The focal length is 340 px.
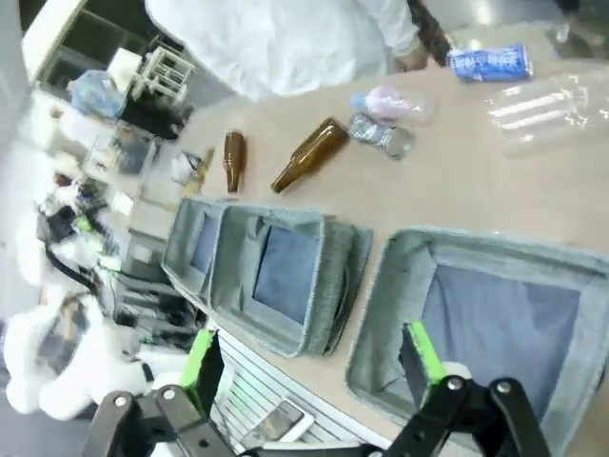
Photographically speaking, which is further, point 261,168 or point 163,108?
point 163,108

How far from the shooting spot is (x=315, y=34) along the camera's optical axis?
2.339ft

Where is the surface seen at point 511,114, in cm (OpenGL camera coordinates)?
(30.0, 17.6, -41.6)

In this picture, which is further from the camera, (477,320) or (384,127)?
(384,127)

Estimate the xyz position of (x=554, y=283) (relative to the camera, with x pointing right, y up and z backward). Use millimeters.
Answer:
(285, -54, -318)

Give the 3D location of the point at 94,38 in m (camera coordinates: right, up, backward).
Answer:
(-3.313, 3.108, -4.057)

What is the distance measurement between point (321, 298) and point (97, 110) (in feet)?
13.460

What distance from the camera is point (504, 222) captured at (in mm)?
393

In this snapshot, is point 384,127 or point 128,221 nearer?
point 384,127

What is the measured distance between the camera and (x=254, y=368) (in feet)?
2.819

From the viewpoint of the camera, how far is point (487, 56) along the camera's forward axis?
0.413 meters

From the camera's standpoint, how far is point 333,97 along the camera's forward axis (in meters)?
0.716

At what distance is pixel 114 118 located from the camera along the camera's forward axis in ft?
11.765

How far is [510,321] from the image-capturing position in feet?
1.145

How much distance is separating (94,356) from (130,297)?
1.691 metres

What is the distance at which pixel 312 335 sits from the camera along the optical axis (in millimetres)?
480

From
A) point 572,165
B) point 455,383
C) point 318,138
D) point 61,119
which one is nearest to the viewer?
point 455,383

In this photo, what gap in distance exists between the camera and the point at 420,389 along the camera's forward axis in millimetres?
108

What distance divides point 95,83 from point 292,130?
3715mm

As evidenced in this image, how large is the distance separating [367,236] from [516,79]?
0.349 meters

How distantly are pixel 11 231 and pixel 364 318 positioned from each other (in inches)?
232.42

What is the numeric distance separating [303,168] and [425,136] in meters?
0.253

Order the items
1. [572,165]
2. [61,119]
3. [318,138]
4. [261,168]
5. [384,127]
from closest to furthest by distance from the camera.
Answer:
[572,165] < [384,127] < [318,138] < [261,168] < [61,119]
